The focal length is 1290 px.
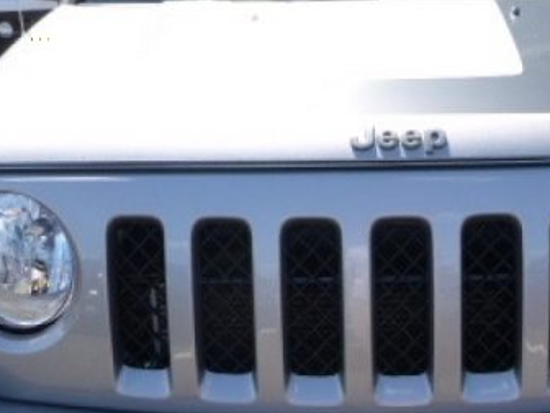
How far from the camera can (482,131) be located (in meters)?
2.33

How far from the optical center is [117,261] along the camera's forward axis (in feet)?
7.75

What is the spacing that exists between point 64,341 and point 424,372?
66 centimetres

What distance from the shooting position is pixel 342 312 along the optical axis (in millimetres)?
2298

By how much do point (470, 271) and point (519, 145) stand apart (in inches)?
9.6

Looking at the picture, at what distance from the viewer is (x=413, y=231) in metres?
2.31

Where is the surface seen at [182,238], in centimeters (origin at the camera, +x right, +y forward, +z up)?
(-16, 229, -6)

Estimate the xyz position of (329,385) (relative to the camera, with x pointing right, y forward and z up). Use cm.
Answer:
(10, 234, -33)

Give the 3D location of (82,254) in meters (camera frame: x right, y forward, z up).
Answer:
(-0.34, 2.33, -0.09)

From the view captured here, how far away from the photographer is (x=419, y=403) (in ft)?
7.61

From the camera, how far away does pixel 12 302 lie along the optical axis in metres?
2.43

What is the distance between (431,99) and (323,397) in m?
0.61

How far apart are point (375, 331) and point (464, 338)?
0.55ft

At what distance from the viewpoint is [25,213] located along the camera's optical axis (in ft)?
7.90

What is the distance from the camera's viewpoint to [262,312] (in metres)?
2.28

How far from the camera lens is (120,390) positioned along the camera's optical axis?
93.5 inches

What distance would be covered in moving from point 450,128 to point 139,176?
568mm

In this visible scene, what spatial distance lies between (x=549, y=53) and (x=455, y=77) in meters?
0.29
